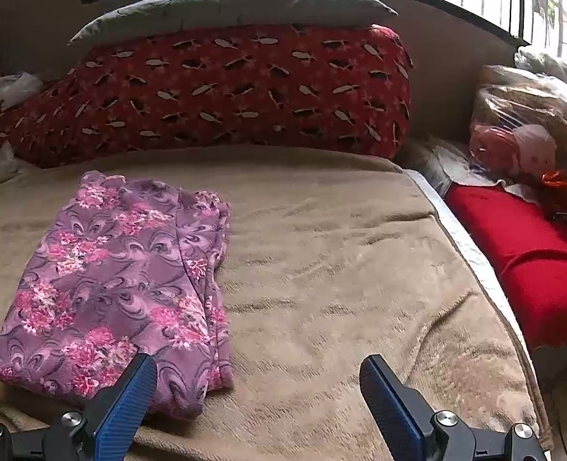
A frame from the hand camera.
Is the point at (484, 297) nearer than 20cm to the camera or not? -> no
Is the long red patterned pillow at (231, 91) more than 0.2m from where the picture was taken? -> yes
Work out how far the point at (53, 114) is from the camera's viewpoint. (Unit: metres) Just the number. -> 0.524
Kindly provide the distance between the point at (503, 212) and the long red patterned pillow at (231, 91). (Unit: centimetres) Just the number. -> 60.8
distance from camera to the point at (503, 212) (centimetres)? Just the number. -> 51.3
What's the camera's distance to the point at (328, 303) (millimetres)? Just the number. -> 258
